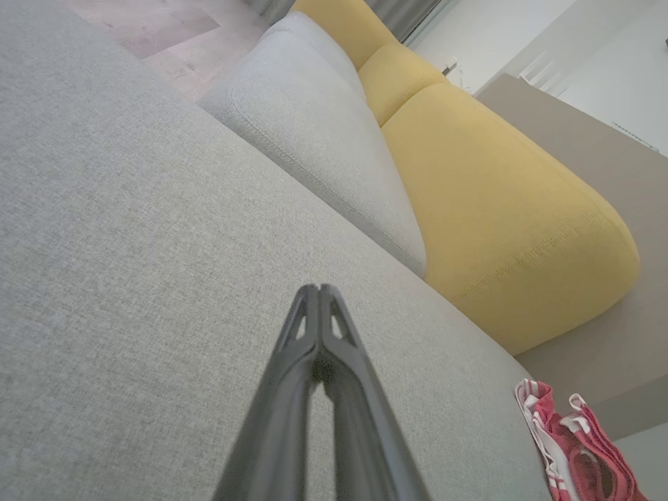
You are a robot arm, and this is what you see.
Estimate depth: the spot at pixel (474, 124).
1.078 metres

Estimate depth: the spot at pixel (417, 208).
1.013 metres

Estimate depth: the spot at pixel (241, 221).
0.271 metres

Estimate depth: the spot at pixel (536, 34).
1.656 metres

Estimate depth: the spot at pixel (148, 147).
0.251 metres

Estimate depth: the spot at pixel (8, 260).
0.139 metres

